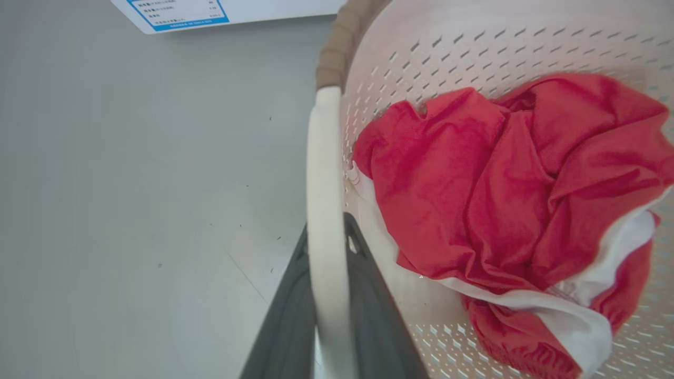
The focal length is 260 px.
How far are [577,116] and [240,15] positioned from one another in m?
0.266

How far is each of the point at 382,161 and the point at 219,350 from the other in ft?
0.716

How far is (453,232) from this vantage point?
0.203 m

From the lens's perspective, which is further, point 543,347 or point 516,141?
point 516,141

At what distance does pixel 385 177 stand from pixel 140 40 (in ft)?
0.824

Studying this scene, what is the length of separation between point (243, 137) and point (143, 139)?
0.090m

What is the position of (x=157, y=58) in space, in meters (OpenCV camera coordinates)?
(-0.159, -0.111, 0.227)

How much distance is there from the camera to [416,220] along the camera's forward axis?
205 mm

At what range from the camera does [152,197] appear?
0.228m

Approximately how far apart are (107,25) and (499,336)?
404 mm

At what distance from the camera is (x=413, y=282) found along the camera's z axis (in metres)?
0.225

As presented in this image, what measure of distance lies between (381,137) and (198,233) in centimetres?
18.0

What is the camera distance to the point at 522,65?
17.5 cm

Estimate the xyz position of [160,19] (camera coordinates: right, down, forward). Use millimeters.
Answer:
(-145, -136, 208)

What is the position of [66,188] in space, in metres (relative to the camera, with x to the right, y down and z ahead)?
(-0.246, 0.006, 0.225)

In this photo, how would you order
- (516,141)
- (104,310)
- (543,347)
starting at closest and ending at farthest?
(543,347) → (516,141) → (104,310)

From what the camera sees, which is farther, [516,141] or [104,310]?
[104,310]

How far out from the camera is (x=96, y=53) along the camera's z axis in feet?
0.739

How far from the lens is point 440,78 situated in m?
0.182

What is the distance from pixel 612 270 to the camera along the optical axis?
0.146m

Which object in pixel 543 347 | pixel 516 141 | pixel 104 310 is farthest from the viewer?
pixel 104 310

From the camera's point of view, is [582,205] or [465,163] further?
[465,163]

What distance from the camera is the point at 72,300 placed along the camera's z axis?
0.733ft
